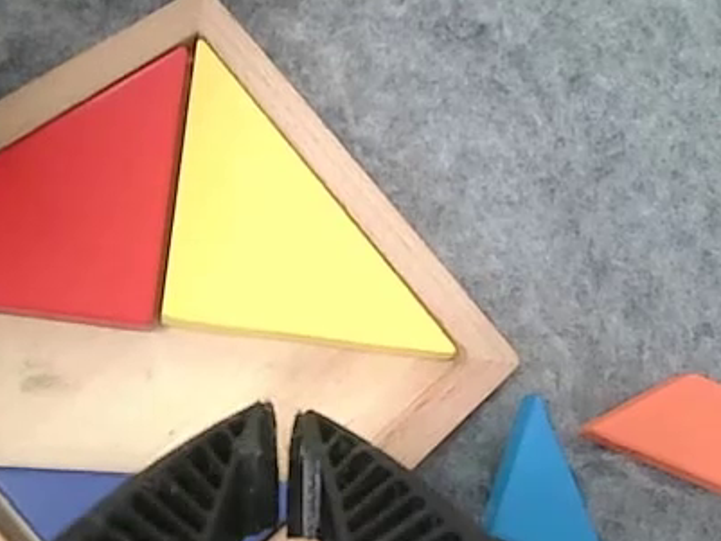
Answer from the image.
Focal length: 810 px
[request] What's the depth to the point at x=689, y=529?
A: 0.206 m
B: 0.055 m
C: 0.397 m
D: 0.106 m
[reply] A
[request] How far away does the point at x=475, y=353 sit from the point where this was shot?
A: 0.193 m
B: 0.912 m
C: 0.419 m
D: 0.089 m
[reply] A
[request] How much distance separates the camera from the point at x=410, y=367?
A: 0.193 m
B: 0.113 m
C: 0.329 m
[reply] A
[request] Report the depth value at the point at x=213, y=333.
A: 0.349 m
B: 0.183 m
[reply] B
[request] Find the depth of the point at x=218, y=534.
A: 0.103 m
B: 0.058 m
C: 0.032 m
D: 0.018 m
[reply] A
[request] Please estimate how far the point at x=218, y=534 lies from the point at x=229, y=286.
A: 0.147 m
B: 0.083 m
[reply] B
